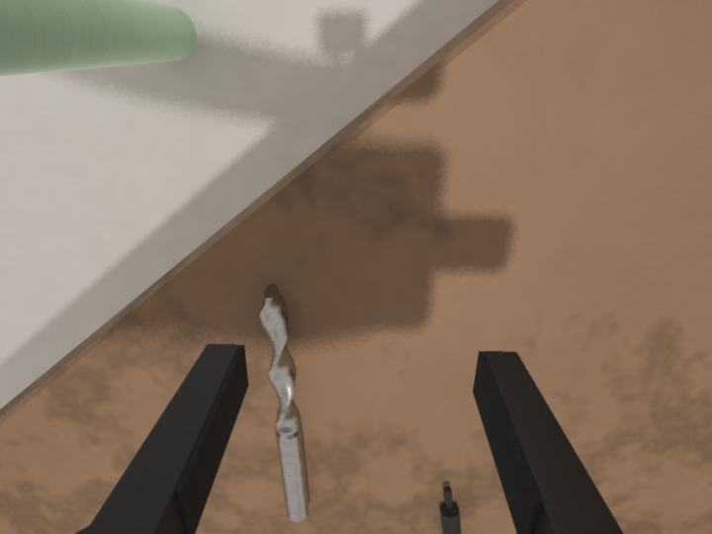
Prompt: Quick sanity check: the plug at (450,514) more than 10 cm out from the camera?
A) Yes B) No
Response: A

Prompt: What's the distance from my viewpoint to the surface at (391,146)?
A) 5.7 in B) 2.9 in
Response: A

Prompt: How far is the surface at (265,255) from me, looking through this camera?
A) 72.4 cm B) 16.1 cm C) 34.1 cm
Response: B

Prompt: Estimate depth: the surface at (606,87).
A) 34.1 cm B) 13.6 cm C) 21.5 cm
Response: B

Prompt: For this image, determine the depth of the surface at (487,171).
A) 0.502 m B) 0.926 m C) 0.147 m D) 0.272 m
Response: C

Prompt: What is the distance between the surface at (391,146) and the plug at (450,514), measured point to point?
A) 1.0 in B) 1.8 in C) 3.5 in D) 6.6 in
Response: D

